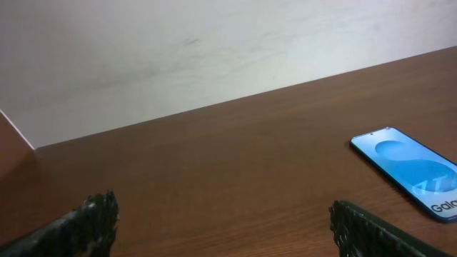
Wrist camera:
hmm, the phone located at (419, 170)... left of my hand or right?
right
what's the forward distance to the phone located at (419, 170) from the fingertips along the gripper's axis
16.3 cm
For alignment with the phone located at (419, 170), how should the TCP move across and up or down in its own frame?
23.8 cm to the right, 10.1 cm down
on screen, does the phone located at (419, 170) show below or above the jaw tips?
above
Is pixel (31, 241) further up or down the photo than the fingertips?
down
